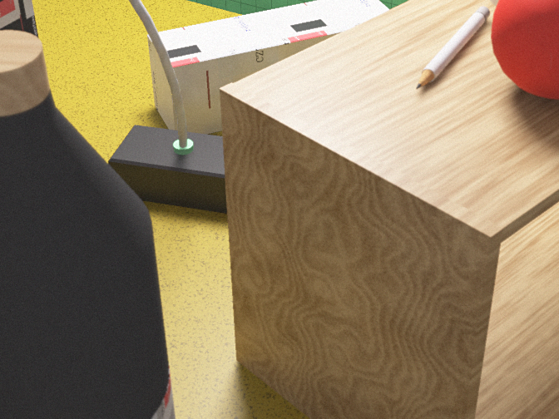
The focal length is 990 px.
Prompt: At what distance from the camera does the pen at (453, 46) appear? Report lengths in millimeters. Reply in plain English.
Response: 538 mm or so.

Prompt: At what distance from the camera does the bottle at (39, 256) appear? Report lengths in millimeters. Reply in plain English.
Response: Close to 335 mm.

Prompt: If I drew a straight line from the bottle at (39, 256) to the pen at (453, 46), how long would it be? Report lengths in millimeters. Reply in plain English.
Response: Roughly 287 mm.

